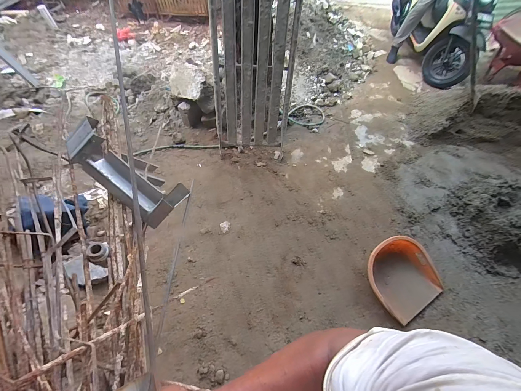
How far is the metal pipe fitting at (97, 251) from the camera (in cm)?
48.0
